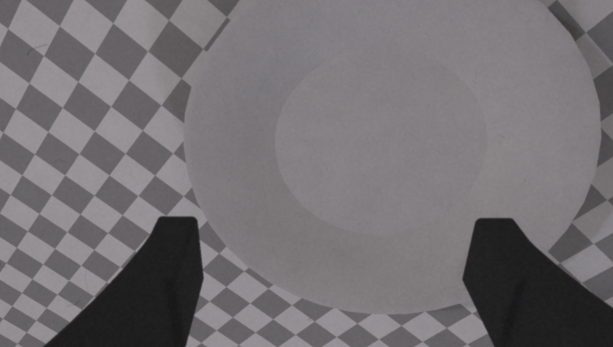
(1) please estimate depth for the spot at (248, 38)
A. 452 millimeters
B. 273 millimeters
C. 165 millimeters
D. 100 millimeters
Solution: C
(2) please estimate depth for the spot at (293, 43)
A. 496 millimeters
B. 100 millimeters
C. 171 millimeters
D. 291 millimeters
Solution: C
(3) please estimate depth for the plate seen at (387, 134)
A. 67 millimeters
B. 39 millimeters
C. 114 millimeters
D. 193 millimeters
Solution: D
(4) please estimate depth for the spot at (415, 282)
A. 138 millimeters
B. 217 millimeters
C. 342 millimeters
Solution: B
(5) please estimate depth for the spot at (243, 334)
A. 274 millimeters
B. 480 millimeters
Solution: A
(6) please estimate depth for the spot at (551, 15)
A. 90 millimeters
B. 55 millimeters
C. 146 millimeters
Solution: C
